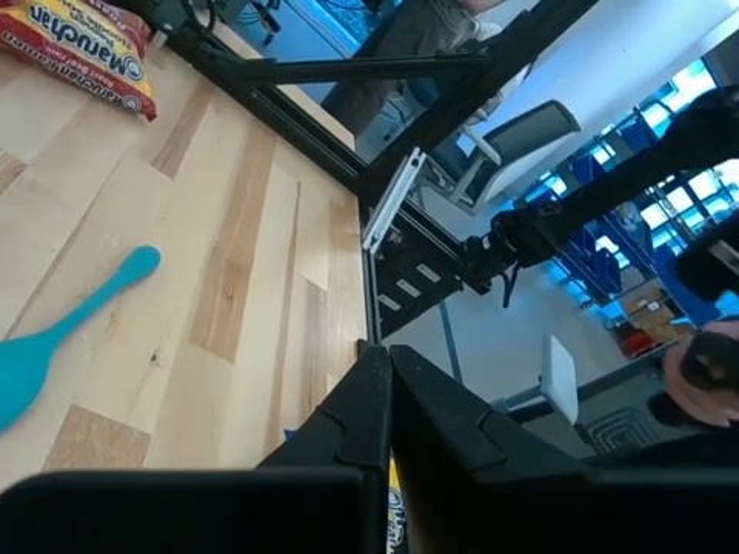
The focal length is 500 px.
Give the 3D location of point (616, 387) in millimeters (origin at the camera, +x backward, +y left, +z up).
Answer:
(-1295, -631, -282)

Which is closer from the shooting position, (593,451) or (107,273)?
(107,273)

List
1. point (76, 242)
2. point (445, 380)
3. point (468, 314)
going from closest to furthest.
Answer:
1. point (445, 380)
2. point (76, 242)
3. point (468, 314)

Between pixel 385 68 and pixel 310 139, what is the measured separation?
0.13 metres

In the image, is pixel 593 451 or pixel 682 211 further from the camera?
pixel 682 211

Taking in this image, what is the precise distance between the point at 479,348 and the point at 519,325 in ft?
2.71

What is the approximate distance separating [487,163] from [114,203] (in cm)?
256.8

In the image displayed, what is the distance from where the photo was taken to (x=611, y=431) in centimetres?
124.7

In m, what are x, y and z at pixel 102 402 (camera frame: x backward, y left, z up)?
(-0.266, 0.147, -0.069)

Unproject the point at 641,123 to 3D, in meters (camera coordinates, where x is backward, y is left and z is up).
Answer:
(-3.987, -2.124, 1.199)

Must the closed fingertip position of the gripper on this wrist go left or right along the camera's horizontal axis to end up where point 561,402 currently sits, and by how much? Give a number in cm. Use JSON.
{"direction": "right", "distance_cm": 37.3}

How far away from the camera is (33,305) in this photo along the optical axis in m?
0.27

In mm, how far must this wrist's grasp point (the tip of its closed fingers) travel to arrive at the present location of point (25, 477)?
209

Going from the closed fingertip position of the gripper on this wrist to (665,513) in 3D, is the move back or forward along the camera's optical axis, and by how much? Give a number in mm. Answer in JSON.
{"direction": "back", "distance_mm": 73}

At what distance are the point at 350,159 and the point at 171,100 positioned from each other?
267 millimetres

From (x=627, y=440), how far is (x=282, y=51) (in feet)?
9.61

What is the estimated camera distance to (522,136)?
2.74 meters

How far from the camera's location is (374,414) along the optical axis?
0.237 ft

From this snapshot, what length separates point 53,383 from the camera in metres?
0.25

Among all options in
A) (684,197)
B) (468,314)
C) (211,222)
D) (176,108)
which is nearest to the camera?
(211,222)

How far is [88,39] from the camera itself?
0.38 m

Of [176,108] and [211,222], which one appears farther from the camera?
[176,108]

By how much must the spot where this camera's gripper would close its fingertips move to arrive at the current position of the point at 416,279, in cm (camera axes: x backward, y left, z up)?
(-67.7, -6.7, 1.6)

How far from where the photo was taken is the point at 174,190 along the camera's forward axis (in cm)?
41.7

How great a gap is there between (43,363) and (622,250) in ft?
16.19

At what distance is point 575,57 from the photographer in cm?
326.5

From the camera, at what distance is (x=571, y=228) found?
718 mm
